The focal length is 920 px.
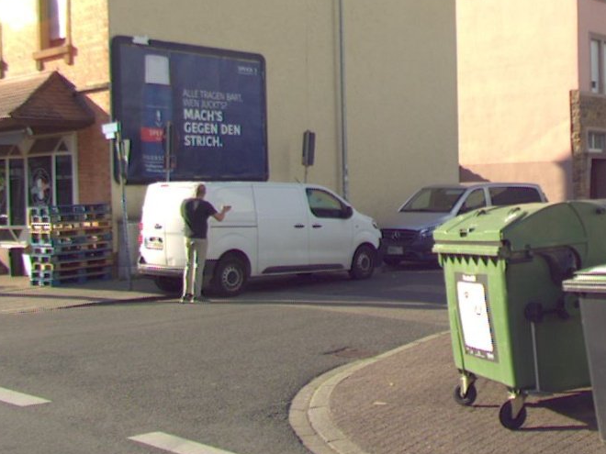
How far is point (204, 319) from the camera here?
12795 millimetres

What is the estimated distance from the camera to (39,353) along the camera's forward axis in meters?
10.4

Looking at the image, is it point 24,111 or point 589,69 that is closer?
point 24,111

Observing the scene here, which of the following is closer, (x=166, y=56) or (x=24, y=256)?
(x=166, y=56)

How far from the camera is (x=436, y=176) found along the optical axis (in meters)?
25.6

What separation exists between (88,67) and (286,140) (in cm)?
477

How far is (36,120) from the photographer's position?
59.6 feet

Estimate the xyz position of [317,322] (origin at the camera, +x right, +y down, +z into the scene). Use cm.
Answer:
(22, 124, 1247)

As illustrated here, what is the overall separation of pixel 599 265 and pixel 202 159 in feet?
50.3

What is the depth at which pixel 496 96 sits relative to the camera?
108 ft

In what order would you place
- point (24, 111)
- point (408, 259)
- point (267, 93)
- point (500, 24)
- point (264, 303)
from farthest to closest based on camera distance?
point (500, 24) > point (267, 93) > point (408, 259) > point (24, 111) > point (264, 303)

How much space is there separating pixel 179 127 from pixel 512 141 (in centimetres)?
1655

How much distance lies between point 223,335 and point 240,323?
773 mm

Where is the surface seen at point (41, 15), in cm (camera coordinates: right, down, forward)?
(-543, -438, 2046)

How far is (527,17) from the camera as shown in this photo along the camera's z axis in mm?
31866

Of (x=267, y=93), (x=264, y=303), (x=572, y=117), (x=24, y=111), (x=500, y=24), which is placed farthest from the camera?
(x=500, y=24)

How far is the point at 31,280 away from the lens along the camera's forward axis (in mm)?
18154

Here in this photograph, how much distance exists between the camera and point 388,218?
20869 millimetres

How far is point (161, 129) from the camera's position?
19.2 metres

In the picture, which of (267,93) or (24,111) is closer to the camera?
(24,111)

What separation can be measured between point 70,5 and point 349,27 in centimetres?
689

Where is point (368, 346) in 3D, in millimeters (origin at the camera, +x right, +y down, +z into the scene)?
(775, 1346, 10667)

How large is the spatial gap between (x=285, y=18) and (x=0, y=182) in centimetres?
721
